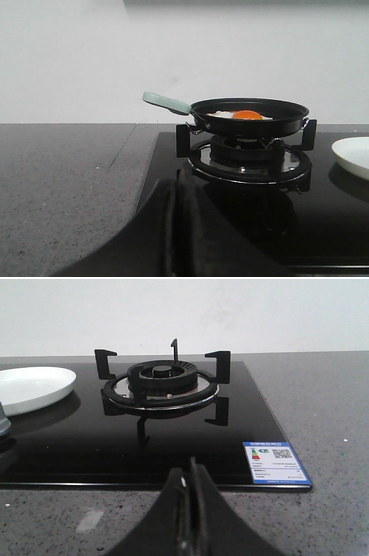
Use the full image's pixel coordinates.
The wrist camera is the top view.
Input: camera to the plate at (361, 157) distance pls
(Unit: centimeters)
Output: 49.4 centimeters.
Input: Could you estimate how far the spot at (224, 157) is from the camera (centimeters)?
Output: 44.0 centimeters.
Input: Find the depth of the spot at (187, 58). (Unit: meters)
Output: 0.706 meters.
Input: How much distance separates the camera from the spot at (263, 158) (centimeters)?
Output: 41.8 centimeters.
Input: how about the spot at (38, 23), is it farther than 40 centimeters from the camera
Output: Yes.
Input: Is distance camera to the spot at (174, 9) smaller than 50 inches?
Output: Yes.
